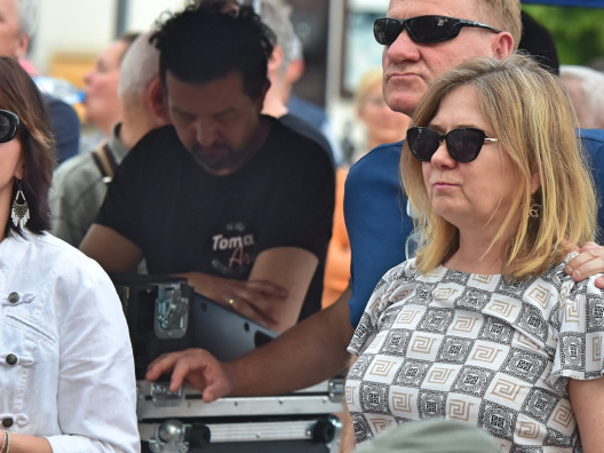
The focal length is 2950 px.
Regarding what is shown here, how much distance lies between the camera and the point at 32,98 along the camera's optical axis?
6.72m

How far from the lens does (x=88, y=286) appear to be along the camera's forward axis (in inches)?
253

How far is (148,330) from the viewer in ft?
23.4

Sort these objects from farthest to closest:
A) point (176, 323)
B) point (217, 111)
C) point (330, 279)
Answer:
point (330, 279), point (217, 111), point (176, 323)

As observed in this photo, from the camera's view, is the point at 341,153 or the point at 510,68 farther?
the point at 341,153

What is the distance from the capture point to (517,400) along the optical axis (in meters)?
5.25

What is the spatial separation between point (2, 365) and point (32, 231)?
0.54 metres

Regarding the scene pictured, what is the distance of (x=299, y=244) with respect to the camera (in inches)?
327

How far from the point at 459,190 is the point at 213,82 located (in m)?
3.13

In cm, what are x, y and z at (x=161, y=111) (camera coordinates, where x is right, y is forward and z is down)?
(-45, 949, -37)

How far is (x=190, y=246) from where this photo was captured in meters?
8.31

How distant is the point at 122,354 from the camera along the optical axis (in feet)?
21.1

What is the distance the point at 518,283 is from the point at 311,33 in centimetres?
3853

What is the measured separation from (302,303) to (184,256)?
36 cm

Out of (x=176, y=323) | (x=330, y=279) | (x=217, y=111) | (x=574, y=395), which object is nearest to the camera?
(x=574, y=395)

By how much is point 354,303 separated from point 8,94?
3.00 feet

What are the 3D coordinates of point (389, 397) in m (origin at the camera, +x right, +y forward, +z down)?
(0.16, 5.38, 0.31)

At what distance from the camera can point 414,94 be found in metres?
6.39

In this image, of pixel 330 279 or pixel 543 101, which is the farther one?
pixel 330 279

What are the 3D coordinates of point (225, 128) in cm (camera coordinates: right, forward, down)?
(-22, 852, -28)

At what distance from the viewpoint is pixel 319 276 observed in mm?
8487

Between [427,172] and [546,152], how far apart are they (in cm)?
28

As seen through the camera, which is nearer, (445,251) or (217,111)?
(445,251)
